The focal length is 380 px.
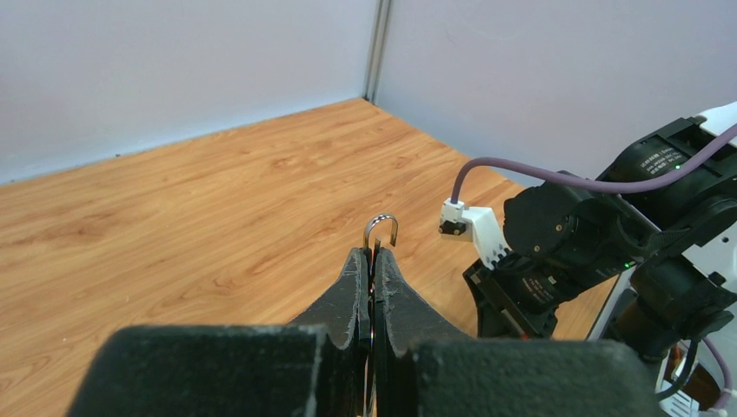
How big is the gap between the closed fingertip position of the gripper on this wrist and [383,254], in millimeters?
18

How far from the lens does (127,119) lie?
62.1 centimetres

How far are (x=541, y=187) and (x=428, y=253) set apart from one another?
0.999ft

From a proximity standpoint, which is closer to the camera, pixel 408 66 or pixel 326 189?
pixel 326 189

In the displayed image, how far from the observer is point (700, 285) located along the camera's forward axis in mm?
378

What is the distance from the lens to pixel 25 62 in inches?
19.48

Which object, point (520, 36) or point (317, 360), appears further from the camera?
point (520, 36)

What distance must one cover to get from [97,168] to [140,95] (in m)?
0.14

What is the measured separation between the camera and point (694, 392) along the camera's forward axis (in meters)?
0.45

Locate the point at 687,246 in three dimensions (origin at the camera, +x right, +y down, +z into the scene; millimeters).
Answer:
(228, 25, 272)

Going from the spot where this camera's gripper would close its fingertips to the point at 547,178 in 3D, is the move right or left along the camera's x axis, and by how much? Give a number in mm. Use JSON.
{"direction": "right", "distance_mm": 129}

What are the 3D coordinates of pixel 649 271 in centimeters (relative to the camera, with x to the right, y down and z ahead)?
(30.9, 6.7, 41.8)

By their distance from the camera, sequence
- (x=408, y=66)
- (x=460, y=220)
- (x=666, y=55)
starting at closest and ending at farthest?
(x=460, y=220)
(x=666, y=55)
(x=408, y=66)

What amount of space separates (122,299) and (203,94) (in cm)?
42.2

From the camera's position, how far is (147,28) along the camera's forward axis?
57.4 centimetres

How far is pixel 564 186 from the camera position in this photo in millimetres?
268

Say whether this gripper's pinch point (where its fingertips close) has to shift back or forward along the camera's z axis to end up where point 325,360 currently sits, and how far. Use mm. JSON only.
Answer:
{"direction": "back", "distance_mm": 113}

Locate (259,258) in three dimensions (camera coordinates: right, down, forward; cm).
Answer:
(-15.5, 6.2, 50.3)

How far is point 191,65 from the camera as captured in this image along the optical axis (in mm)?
653

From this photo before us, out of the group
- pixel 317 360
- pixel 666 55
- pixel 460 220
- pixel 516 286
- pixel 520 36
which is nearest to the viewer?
pixel 317 360

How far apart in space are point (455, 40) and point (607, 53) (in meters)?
0.30

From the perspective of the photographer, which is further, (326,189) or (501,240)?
(326,189)

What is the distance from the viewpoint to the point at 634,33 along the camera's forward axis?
61.0cm

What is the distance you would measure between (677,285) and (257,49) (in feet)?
2.48

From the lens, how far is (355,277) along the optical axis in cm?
10.7

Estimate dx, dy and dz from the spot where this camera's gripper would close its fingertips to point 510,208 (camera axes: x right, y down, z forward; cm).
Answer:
(10.9, -2.1, 15.0)

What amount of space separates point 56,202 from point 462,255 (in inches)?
23.11
